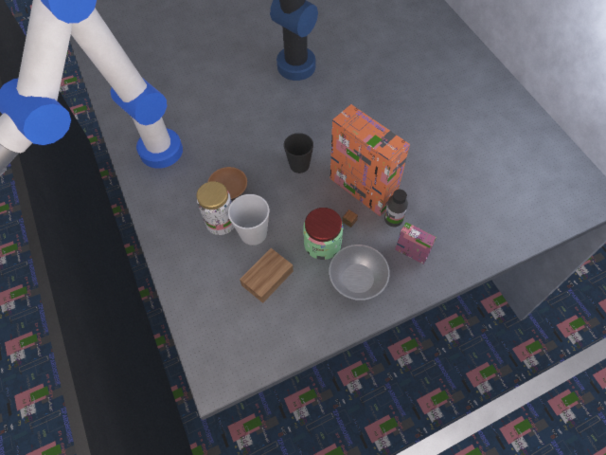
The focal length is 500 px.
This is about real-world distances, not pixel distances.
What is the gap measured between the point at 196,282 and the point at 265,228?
18.6 centimetres

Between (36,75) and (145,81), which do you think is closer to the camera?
(36,75)

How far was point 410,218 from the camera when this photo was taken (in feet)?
3.799

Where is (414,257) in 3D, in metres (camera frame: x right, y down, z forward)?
(0.246, 0.066, 1.096)

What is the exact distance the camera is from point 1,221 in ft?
6.919

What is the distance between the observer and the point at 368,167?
1055mm

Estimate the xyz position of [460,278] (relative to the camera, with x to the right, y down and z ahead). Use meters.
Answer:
(0.345, 0.111, 1.080)

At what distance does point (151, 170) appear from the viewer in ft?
4.073

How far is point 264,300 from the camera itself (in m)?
1.063

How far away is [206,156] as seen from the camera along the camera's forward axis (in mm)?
1258

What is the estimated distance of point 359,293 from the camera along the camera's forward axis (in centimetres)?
106.4

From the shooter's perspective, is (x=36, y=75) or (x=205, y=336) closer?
(x=36, y=75)

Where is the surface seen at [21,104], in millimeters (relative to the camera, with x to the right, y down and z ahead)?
(-457, -200, 845)

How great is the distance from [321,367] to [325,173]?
0.835 m

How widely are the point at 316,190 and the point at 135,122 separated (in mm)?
433

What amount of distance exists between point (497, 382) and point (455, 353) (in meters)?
0.170

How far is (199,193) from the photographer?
1.058 metres

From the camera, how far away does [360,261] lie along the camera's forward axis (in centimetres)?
109.7

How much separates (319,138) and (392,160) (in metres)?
0.342

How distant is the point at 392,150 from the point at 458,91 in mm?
490
